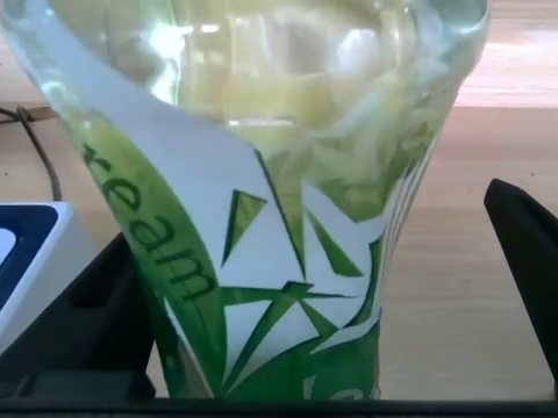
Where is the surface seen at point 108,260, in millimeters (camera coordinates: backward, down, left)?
(-90, 12, 38)

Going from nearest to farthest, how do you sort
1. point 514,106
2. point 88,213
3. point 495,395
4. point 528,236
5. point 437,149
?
point 528,236 → point 495,395 → point 88,213 → point 437,149 → point 514,106

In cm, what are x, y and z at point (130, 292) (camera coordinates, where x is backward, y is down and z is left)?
(-8.6, 1.8, 3.2)

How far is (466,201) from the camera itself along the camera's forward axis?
28.3 cm

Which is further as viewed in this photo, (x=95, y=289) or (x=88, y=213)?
(x=88, y=213)

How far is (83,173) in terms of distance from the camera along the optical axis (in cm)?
33.1

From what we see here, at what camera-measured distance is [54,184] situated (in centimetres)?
31.6

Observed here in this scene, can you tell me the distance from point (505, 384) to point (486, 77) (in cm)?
36.8

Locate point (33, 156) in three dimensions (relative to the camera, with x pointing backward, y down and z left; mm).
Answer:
(-362, -47, 218)

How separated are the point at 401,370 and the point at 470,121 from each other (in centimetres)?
32.6

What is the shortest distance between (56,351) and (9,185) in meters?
0.306

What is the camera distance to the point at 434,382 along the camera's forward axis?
6.58 inches

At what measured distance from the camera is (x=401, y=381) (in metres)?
0.168

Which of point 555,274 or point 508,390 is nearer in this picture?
point 555,274

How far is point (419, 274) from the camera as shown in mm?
222

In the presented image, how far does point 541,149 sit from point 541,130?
4.6 cm

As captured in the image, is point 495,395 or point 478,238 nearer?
point 495,395

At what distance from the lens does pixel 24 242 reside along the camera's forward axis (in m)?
0.152

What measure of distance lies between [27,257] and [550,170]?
14.79 inches

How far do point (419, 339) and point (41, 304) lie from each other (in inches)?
6.41

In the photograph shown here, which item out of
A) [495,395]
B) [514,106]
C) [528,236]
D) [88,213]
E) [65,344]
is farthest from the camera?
[514,106]

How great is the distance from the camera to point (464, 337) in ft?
0.608

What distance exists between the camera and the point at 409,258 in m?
0.233
